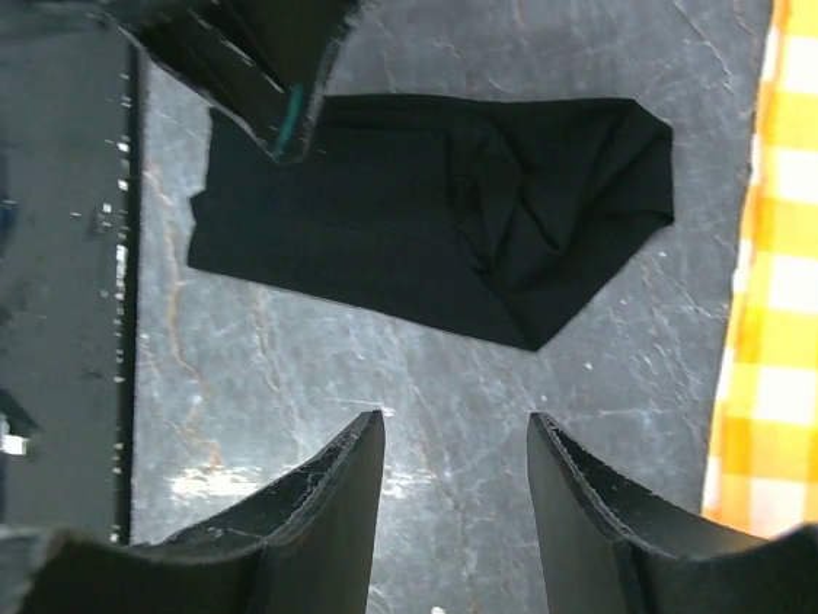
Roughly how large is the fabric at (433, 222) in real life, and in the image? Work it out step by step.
Real size ≈ 22.2 cm
Edge pixels: (196, 218), (661, 226)
Size in the image = sqrt((661 - 196)^2 + (226 - 218)^2) = 465 px
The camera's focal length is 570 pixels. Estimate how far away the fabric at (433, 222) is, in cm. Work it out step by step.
Distance = focal length * real size / size in the image = 570 * 22.2 / 465 = 27.2 cm
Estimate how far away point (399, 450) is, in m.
0.268
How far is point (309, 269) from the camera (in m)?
0.271
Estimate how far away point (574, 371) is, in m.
0.266
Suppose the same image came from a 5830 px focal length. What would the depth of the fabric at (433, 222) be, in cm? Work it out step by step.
Distance = focal length * real size / size in the image = 5830 * 22.2 / 465 = 278.3 cm
